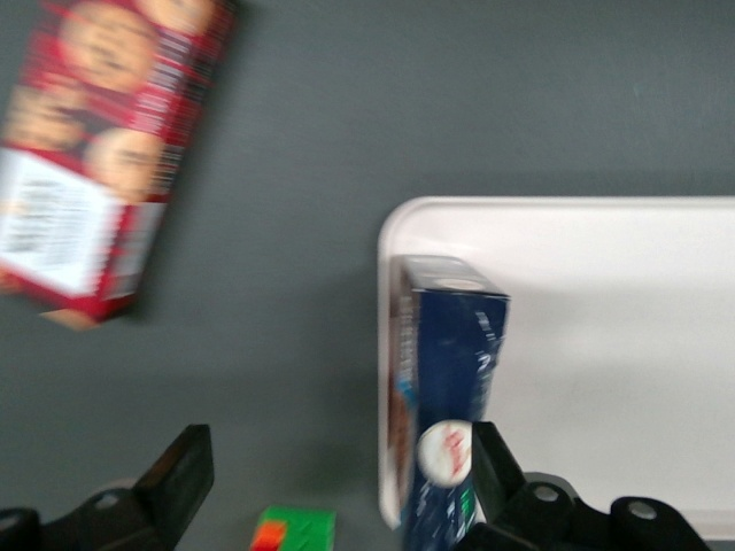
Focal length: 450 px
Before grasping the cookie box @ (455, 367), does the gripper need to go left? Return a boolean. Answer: False
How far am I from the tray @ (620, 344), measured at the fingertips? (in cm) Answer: 23.0 centimetres
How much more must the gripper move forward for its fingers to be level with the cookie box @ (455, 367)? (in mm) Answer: 12 millimetres
